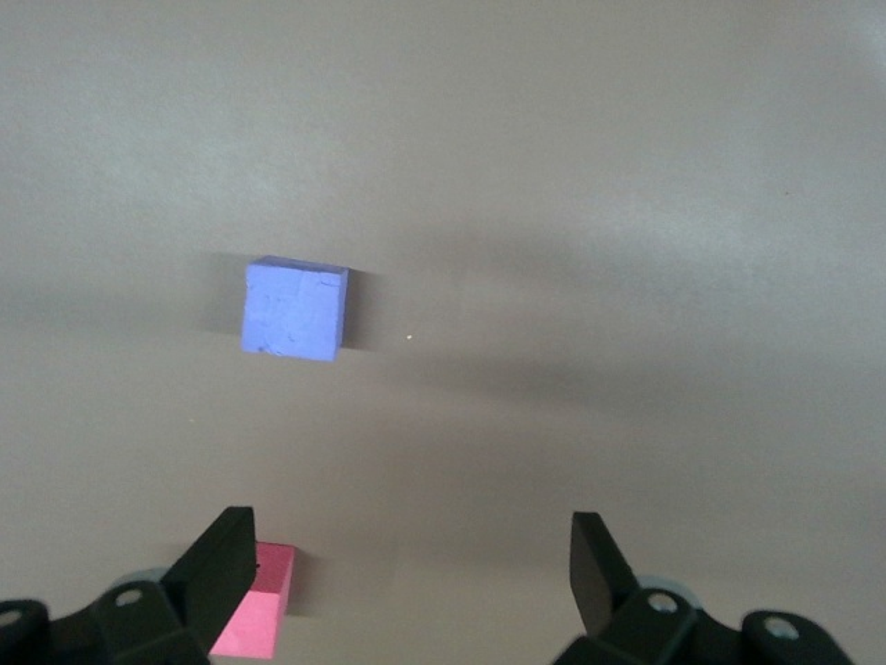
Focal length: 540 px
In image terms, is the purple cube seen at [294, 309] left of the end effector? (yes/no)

yes

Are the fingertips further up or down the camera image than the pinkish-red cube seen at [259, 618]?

up

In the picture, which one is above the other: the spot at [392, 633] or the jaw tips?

the jaw tips

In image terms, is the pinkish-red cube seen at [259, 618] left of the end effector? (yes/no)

yes

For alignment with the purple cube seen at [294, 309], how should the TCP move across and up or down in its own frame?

left 9.0 cm, then up 6.4 cm

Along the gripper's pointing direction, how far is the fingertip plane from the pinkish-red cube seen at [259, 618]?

22.1 cm

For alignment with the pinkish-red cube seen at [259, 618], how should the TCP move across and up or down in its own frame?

left 13.1 cm, then down 16.8 cm

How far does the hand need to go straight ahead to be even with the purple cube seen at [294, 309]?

19.2 cm

